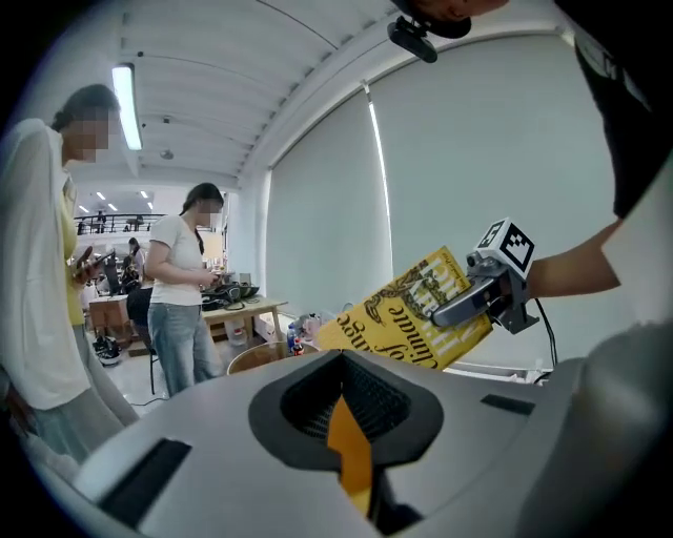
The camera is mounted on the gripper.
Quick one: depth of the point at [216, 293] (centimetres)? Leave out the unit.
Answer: 117.3
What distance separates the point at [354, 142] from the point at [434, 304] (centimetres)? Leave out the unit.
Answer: 132.6
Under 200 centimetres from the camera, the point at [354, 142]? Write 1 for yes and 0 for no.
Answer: 1
